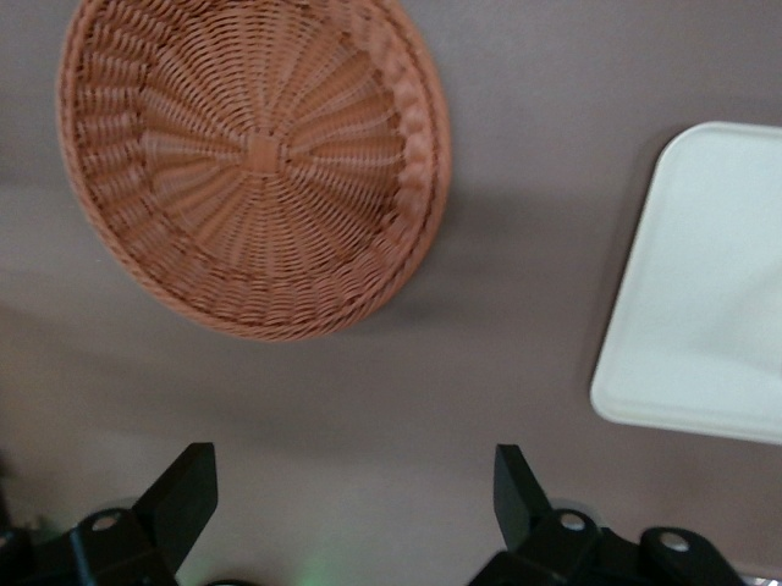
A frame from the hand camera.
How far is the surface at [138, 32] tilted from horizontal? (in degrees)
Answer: about 58 degrees
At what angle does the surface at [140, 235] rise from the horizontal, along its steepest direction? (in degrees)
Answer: about 57 degrees
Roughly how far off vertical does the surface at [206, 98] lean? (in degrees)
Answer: about 86 degrees
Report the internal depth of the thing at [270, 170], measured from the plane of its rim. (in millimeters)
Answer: about 50 millimetres
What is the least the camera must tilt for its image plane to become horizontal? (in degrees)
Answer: about 22 degrees
